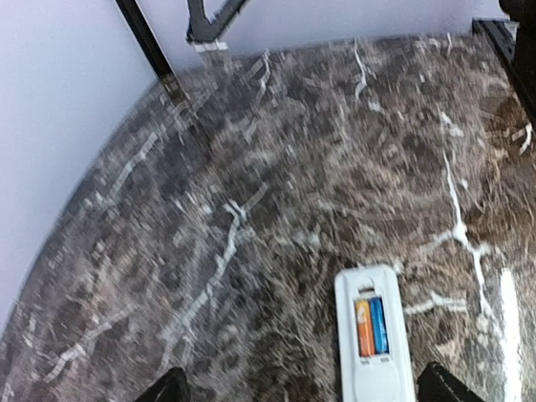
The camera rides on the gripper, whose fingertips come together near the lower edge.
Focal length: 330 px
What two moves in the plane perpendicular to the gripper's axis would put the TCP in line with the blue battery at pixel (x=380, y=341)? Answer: 5.5 cm right, then 8.2 cm down
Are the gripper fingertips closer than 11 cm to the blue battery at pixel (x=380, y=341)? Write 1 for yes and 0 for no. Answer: 0
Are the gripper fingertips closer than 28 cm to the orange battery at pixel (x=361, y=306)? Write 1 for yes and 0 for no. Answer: 1
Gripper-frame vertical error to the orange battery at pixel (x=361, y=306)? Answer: 7.0 cm down
